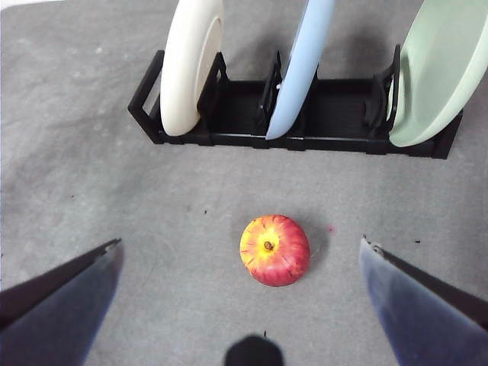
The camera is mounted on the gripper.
tool-frame planar fingertip move to the apple at (274, 249) = 2cm right / 11cm down
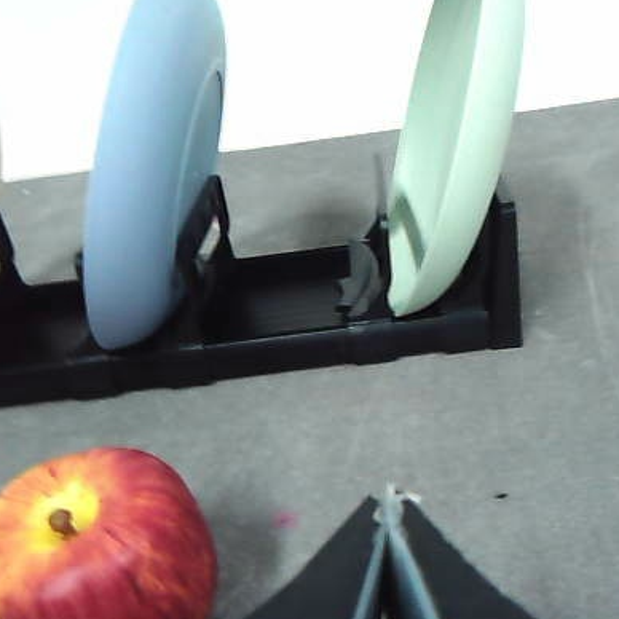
tool-frame planar fingertip move to the apple at (91, 548) = 9cm left / 5cm down
